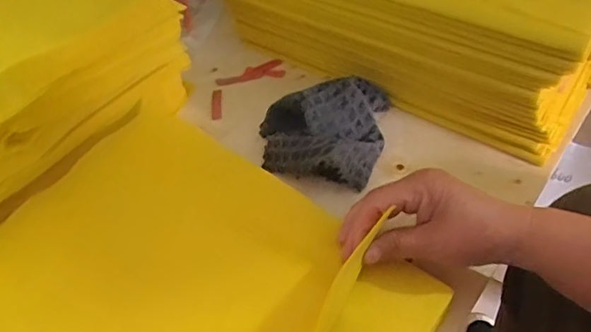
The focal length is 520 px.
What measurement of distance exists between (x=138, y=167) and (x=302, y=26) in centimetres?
22.4

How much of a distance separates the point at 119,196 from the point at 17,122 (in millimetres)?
99

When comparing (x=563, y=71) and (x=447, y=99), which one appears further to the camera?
(x=447, y=99)

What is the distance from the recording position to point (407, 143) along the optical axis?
0.517 metres

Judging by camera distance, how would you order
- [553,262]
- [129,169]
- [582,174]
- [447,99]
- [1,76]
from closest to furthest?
[553,262] < [1,76] < [129,169] < [447,99] < [582,174]

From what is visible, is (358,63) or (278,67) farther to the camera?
(278,67)

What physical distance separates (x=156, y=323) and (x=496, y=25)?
0.337 m

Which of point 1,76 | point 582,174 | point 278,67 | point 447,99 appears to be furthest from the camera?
point 582,174

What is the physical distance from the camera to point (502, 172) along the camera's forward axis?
0.488m

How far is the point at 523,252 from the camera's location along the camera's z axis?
0.348 metres

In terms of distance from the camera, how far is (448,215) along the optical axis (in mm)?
356

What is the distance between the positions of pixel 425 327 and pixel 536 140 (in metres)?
0.225

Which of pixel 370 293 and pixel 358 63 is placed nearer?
pixel 370 293

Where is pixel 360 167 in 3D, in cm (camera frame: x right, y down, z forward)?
(5.9, 0.2, 47.5)

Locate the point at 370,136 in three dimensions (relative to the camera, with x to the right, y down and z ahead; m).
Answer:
(0.073, -0.028, 0.502)

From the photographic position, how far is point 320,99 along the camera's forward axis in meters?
0.498

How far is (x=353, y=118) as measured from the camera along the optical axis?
49.1cm

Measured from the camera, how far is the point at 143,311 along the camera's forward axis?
1.204 ft

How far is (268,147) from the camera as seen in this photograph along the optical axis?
0.504 m

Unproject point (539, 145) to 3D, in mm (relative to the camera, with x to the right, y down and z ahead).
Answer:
(226, -19, 481)

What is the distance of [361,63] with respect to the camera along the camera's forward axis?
53.8 centimetres

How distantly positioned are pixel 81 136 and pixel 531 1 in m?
0.409

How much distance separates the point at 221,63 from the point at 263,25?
0.128m
